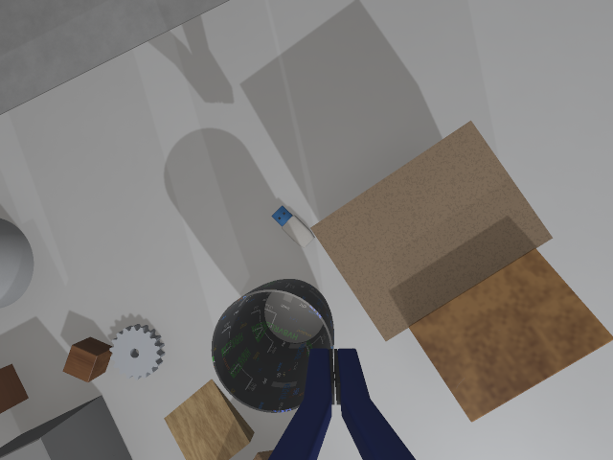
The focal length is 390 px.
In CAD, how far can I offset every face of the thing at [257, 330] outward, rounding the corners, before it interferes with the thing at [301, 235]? 2.5 cm
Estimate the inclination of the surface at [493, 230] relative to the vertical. 90 deg
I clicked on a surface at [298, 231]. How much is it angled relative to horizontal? 1 deg
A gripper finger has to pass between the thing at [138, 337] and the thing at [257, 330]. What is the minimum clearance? 8.5 cm
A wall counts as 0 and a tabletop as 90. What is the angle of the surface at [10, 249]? 1 deg
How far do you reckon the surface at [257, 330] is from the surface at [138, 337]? 10.2 cm
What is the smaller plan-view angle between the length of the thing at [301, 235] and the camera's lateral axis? 44 deg
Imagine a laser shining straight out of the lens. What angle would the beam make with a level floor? 84 deg
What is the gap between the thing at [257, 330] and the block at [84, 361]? 12.6 cm
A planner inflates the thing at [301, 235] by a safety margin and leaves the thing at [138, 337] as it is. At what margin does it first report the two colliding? 13.5 cm
